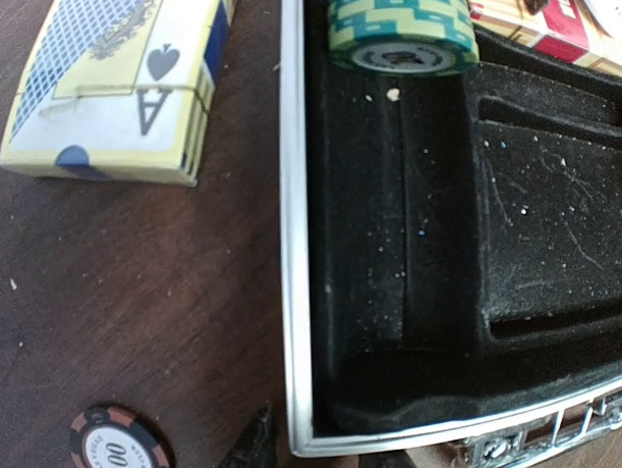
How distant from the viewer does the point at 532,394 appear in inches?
2.57

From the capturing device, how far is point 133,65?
7.8 centimetres

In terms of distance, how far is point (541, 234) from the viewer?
0.100m

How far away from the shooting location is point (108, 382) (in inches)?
3.57

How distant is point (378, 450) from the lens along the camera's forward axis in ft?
0.212

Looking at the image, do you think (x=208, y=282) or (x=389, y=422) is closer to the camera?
(x=389, y=422)

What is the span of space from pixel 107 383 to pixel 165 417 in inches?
0.87

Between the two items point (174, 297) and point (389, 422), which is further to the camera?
point (174, 297)

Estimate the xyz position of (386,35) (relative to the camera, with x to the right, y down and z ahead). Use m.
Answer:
(0.016, -0.044, 0.065)

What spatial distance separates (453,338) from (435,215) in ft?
0.117

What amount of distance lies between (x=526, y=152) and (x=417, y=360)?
0.262 feet

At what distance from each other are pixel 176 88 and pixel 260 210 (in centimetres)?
4.2

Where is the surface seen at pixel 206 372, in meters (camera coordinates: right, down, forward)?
(-0.032, 0.041, 0.094)

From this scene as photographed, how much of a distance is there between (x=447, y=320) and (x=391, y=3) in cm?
8.4

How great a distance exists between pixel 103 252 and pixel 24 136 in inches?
1.75

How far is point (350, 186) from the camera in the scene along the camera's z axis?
9.1cm

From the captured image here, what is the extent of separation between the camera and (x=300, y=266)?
0.213ft

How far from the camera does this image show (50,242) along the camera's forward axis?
9.3 cm

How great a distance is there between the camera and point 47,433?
0.283ft

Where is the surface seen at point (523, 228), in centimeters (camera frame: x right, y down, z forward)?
(7.1, -0.2, 10.0)
